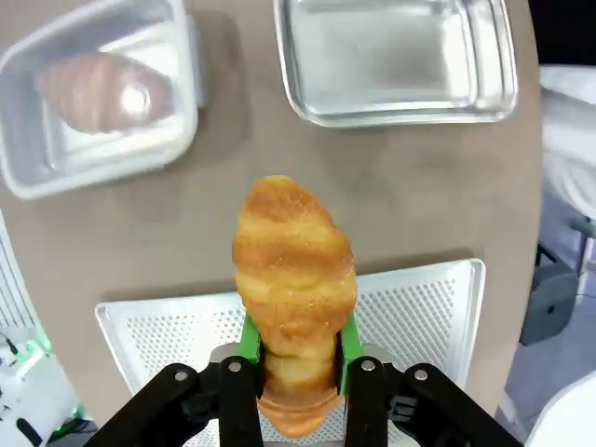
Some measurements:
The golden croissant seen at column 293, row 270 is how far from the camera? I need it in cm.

11.3 centimetres

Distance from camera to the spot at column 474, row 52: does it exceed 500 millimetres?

no

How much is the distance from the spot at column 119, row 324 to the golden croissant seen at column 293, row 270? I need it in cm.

29.6 centimetres

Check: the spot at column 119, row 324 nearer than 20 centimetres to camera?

no

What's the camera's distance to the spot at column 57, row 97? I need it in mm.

220 millimetres

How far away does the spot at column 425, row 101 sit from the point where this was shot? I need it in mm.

261 millimetres

